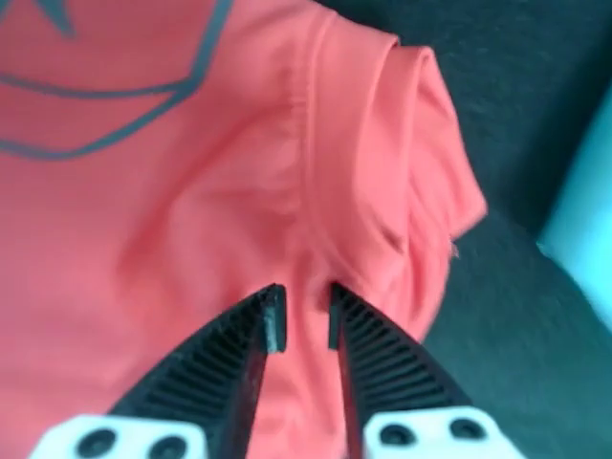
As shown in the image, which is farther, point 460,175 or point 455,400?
point 460,175

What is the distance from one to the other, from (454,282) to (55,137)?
0.479 ft

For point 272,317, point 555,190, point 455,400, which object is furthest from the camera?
point 555,190

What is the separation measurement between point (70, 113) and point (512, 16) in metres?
0.15

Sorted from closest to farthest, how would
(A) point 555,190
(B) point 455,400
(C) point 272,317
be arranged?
1. (B) point 455,400
2. (C) point 272,317
3. (A) point 555,190

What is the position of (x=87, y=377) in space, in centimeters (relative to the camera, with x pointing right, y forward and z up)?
(-7.1, 14.6, -5.2)

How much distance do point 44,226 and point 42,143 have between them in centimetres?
2.6

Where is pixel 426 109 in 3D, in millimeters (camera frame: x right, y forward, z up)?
(40, 137, 36)

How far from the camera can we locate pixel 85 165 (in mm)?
138

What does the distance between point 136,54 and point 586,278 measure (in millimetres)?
156

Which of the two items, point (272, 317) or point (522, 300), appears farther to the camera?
point (522, 300)

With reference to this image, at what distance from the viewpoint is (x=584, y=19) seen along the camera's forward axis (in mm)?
159

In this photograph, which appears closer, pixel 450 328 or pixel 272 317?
pixel 272 317

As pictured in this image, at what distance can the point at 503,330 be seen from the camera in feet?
0.55

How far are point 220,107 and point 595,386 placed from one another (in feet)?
0.60

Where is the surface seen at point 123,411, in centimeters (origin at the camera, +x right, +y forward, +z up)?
(-3.2, 8.0, -3.5)

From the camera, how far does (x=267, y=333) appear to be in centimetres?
11.8

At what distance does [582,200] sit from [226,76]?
0.12 metres

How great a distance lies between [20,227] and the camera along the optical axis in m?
0.14

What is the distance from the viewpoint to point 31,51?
0.13 m

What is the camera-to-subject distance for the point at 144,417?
7.9 centimetres

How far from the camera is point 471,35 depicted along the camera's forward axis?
0.15 meters

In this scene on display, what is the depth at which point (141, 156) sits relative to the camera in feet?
0.46
